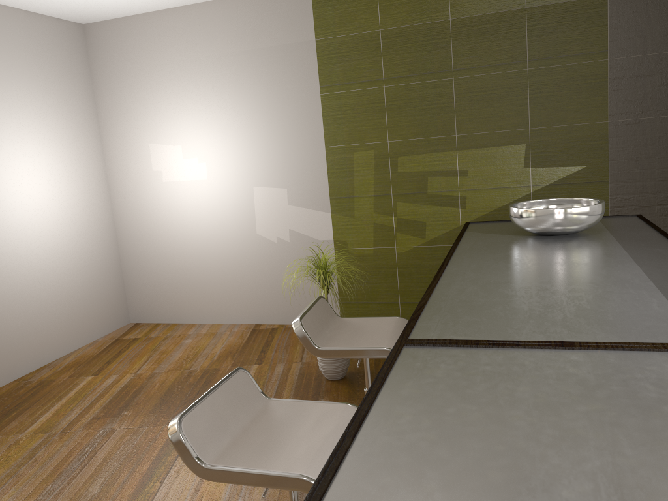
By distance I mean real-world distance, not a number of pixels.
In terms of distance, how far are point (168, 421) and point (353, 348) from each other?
1.72 meters

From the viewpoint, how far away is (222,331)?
5.06m

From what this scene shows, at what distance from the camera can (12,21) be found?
439cm

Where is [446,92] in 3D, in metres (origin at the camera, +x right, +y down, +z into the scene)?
(0.84, -1.18, 4.30)

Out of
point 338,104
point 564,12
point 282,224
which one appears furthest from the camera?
point 282,224

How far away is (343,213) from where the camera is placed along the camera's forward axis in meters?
4.73

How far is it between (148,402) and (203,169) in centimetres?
215

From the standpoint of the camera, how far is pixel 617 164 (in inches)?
159

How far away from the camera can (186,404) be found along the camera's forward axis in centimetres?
362

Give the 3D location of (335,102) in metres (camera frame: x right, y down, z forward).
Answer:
(0.01, -1.17, 4.57)

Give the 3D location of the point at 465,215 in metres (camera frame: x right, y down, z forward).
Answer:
(1.01, -0.27, 4.44)

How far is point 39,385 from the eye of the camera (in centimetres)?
415

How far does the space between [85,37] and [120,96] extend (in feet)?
1.99

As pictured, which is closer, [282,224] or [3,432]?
[3,432]

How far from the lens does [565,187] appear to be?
4.18m

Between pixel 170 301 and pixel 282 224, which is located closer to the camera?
pixel 282 224

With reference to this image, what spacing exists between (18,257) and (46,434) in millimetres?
1605

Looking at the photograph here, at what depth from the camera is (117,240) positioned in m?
5.45

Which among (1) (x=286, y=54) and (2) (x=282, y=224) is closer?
(1) (x=286, y=54)

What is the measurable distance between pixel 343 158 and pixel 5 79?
2604 mm

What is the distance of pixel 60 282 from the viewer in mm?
4773

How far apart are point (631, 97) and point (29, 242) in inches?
178

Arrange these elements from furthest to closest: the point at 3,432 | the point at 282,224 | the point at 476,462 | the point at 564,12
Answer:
the point at 282,224 > the point at 564,12 > the point at 3,432 > the point at 476,462
